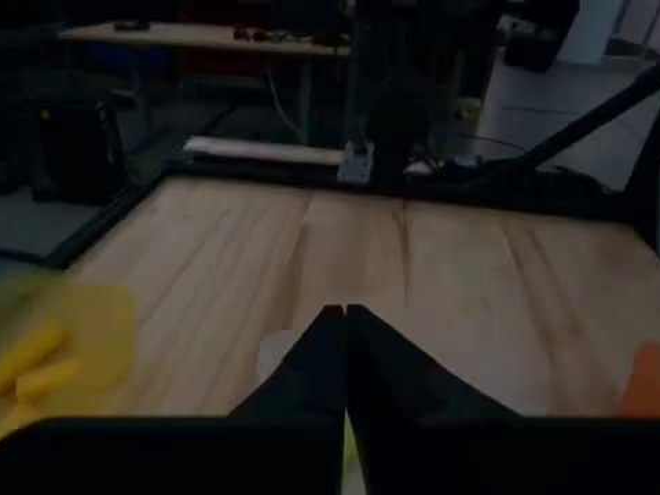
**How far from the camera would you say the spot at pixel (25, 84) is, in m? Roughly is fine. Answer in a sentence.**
The range from the camera to the spot at pixel (25, 84) is 2.96 meters.

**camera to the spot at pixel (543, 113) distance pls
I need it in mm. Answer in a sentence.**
The camera is separated from the spot at pixel (543, 113) by 3835 millimeters.

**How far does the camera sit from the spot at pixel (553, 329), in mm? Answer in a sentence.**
The spot at pixel (553, 329) sits 466 millimeters from the camera.

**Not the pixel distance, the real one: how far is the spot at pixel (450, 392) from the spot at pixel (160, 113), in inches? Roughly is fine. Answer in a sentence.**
distance from the spot at pixel (450, 392) to the spot at pixel (160, 113) is roughly 143 inches

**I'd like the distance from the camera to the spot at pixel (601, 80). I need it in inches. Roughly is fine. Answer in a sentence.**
In this image, the depth of the spot at pixel (601, 80) is roughly 175 inches.

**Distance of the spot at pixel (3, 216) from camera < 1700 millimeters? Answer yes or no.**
No

